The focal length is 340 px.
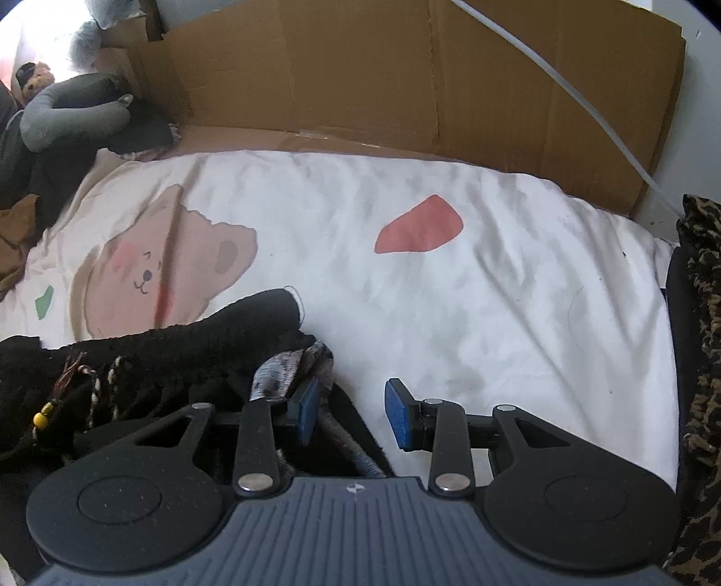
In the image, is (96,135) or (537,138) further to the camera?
(96,135)

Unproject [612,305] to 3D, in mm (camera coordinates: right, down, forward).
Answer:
(172, 2, 182)

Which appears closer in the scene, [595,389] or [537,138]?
[595,389]

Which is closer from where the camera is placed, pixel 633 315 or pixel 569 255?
pixel 633 315

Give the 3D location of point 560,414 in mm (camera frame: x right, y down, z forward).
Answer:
(110, 61, 153)

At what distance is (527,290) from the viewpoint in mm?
207

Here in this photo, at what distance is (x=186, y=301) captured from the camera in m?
0.236

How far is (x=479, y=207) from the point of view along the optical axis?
0.846 feet

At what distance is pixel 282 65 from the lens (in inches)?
13.86

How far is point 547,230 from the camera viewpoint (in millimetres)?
226

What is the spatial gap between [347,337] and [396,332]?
30 millimetres

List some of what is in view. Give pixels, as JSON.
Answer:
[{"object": "grey plush", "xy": [68, 113]}]

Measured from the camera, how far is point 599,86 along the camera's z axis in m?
0.177

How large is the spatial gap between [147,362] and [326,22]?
37.8 centimetres

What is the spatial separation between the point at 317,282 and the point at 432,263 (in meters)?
0.083

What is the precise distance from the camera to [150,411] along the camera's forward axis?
159 millimetres

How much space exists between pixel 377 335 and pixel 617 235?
225mm

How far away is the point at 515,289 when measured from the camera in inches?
8.23
